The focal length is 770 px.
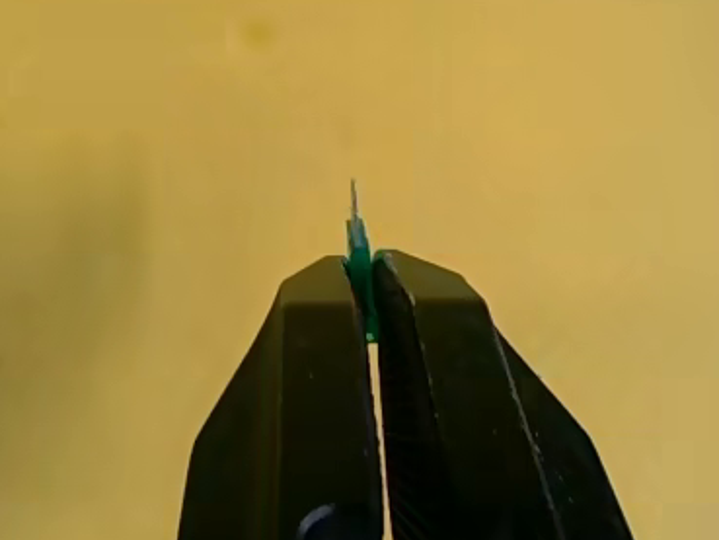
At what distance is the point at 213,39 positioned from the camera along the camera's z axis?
0.129 meters

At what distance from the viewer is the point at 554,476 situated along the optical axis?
6.5 cm

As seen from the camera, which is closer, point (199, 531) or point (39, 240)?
point (199, 531)

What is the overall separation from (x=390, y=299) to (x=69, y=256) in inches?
2.71

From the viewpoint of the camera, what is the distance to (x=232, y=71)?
0.436 ft

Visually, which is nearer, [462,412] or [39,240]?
[462,412]

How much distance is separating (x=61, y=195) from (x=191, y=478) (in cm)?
7.7

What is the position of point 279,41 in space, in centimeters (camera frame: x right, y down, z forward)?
(-1.4, -4.1, 13.6)

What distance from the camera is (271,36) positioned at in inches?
5.29

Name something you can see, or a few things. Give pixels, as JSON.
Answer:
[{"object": "green fuse", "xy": [353, 266]}]

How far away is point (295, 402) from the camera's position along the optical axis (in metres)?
0.066

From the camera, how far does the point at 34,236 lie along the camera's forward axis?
0.125 metres

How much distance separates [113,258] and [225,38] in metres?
0.043

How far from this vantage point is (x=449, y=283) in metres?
0.084

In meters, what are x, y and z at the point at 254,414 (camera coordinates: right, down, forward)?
(-0.009, 0.013, 0.068)

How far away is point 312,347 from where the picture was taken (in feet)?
0.234
